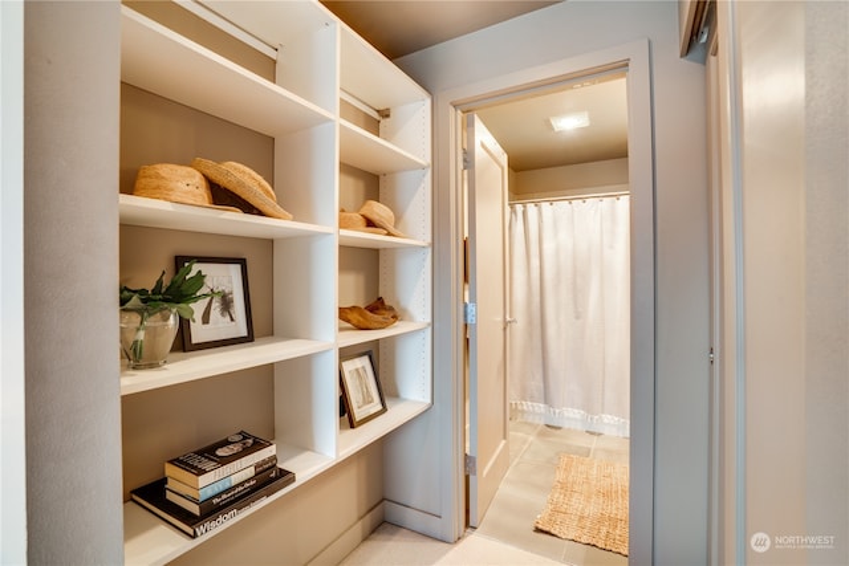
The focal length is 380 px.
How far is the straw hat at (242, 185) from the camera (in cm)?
102.9
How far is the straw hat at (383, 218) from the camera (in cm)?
156.3
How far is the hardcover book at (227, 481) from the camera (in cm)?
97.1
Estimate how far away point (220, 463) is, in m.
1.02
